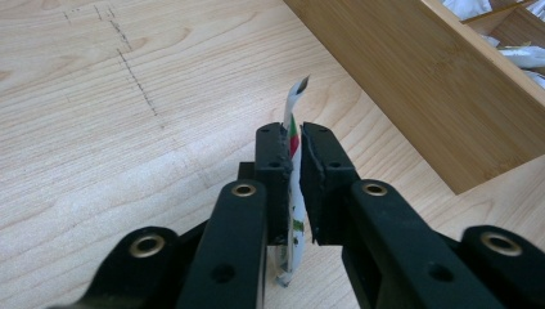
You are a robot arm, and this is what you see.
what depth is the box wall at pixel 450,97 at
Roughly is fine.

17 centimetres.

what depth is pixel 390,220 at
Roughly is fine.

7 centimetres.

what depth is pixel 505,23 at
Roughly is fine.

19 centimetres.

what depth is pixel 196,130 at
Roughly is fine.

17 centimetres.

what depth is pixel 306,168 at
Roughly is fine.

10 centimetres.

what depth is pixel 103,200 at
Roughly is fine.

14 centimetres.

